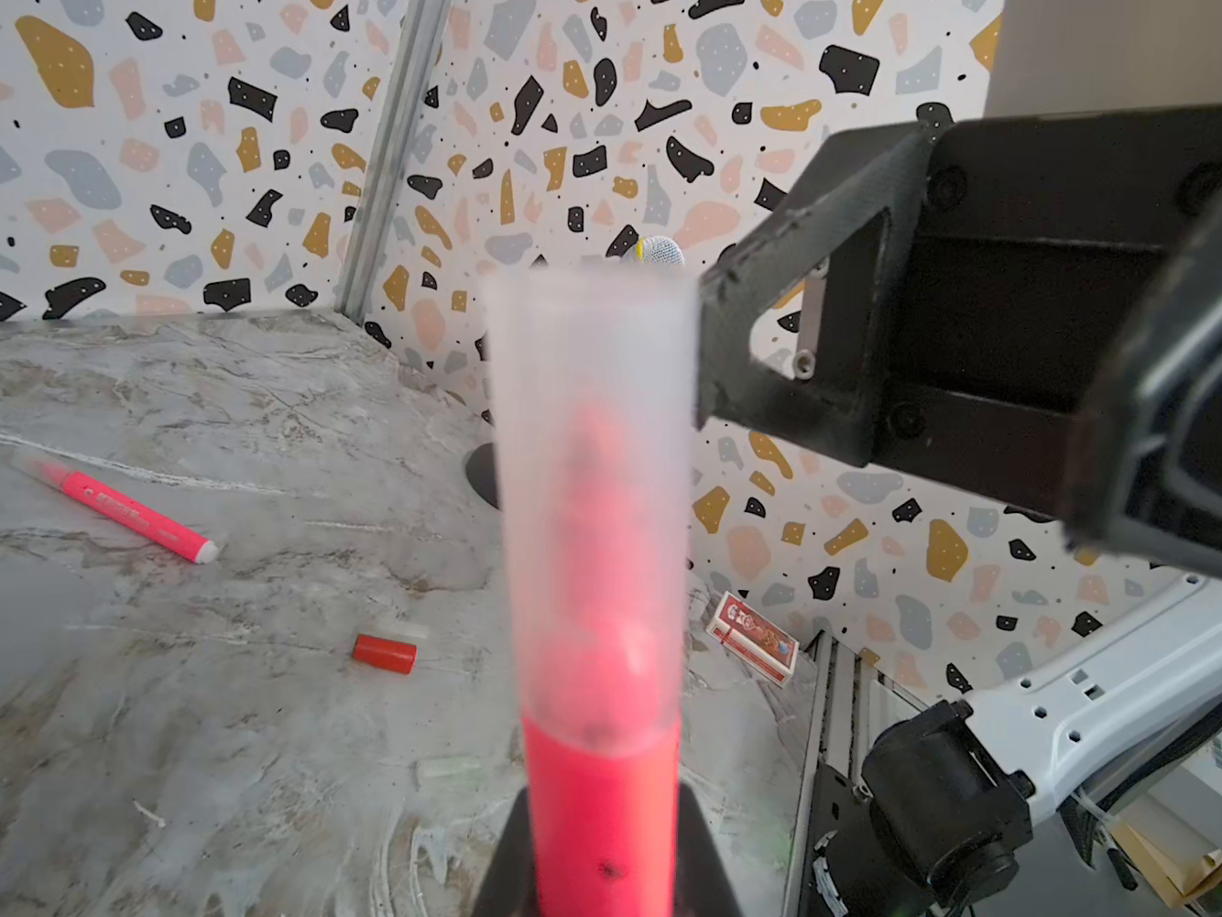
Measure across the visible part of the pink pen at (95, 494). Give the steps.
True span ≈ 14.0 cm
Opposite edges: (15, 451), (213, 557)
Apparent span = √((213 - 15)² + (557 - 451)²) = 225 px
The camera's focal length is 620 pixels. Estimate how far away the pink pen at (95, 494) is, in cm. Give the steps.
Depth = focal length × true span / apparent span = 620 × 14.0 / 225 = 38.6 cm
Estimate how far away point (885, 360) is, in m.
0.140
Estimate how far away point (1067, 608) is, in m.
0.632
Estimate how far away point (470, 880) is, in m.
0.328
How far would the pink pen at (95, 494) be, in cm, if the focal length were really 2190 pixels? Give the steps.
Depth = focal length × true span / apparent span = 2190 × 14.0 / 225 = 136.3 cm
